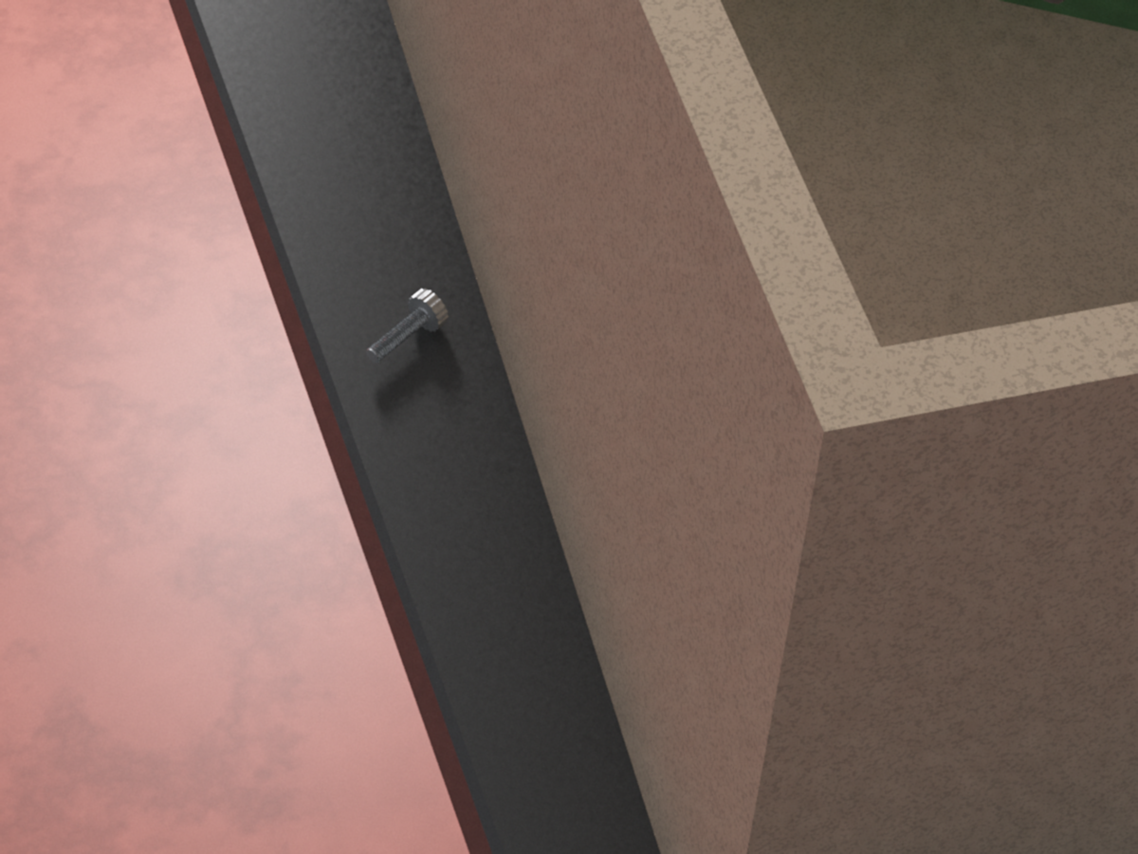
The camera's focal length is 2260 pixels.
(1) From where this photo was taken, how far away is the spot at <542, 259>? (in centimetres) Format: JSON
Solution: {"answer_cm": 44.5}
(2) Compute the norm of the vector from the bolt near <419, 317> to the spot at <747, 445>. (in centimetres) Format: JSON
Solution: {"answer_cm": 20.5}
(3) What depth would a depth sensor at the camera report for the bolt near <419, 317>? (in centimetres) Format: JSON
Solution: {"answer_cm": 51.3}
